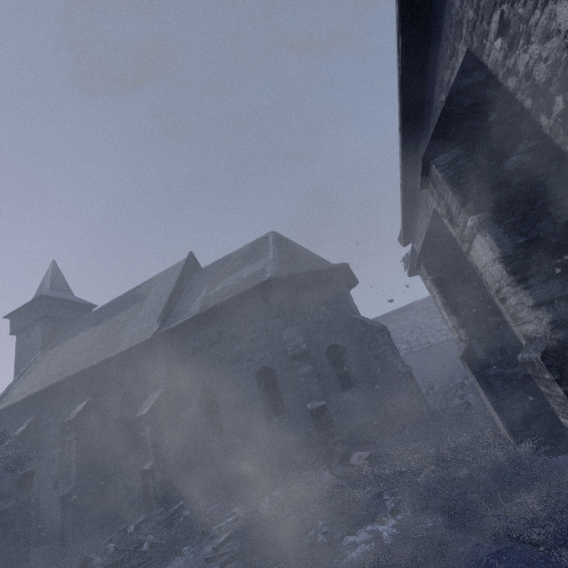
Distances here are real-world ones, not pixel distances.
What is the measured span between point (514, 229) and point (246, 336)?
10299 mm

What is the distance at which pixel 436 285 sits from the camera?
7125 mm

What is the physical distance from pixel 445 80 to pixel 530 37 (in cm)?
186

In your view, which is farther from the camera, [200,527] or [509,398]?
[200,527]

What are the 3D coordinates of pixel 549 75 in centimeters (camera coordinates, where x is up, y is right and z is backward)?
(204, 261, -279)

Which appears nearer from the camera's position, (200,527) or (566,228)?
(566,228)

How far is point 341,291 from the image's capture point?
1303cm

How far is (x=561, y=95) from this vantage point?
2.76m

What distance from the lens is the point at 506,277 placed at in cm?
304

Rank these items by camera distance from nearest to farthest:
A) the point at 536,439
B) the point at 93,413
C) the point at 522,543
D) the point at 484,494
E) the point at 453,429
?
the point at 522,543 < the point at 484,494 < the point at 536,439 < the point at 453,429 < the point at 93,413

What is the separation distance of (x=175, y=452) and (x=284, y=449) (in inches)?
181

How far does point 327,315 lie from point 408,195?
583cm

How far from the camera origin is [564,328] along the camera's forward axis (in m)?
2.73

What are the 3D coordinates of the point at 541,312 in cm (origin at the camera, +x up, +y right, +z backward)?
(-29, 256, -282)

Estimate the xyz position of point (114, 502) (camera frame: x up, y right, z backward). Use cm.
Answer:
(-935, -722, -1213)

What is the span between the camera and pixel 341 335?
12.0 m

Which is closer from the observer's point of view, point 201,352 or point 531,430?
point 531,430

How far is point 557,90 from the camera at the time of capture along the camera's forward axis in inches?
109

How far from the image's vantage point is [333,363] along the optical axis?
11.5 metres

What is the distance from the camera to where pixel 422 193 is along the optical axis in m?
7.89

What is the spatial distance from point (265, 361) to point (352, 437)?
13.8ft

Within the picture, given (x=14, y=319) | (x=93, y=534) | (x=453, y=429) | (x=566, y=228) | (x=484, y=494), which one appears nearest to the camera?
(x=566, y=228)

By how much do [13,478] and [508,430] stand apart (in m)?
13.3
